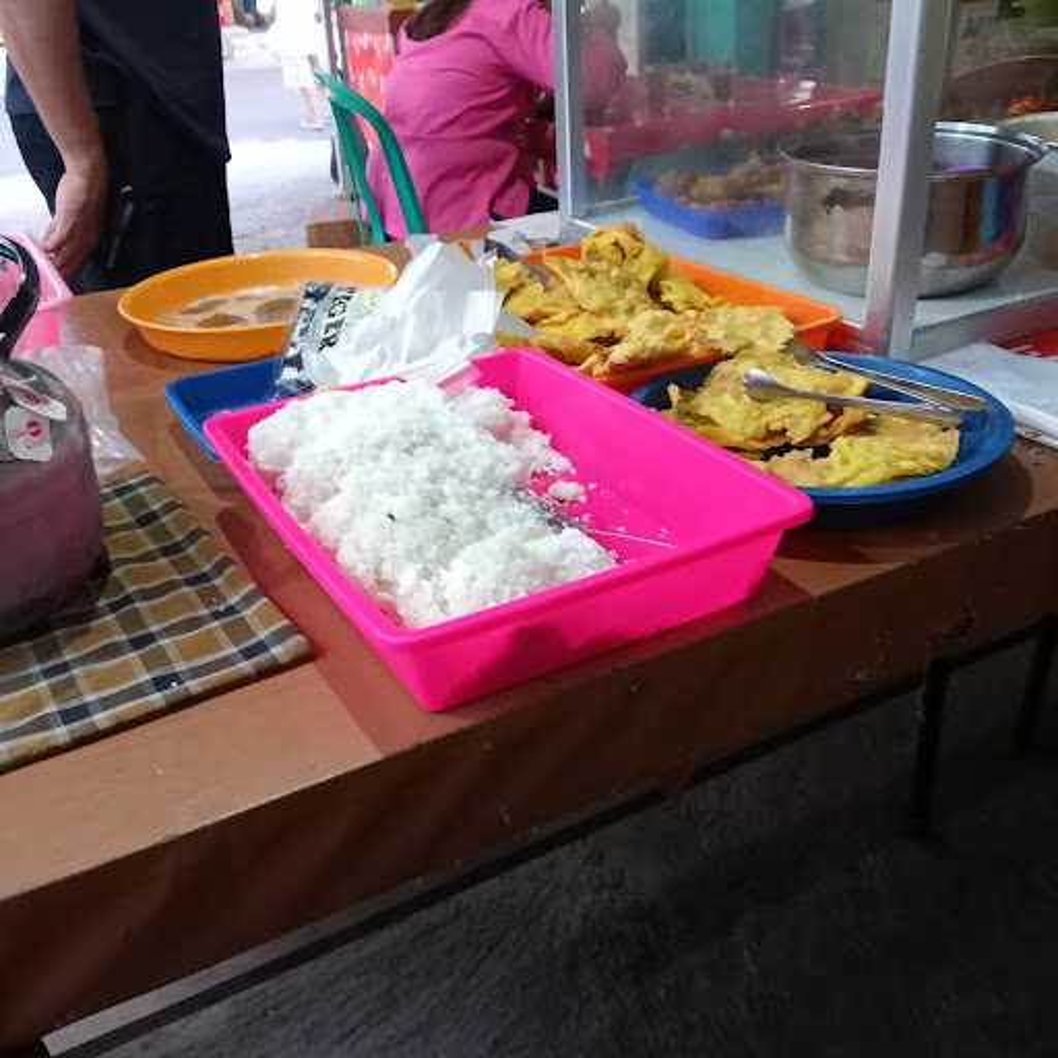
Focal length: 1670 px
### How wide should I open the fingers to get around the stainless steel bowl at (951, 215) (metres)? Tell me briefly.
Looks like 0.2 m.

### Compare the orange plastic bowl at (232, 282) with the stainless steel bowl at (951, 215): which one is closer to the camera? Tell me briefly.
Looks like the stainless steel bowl.

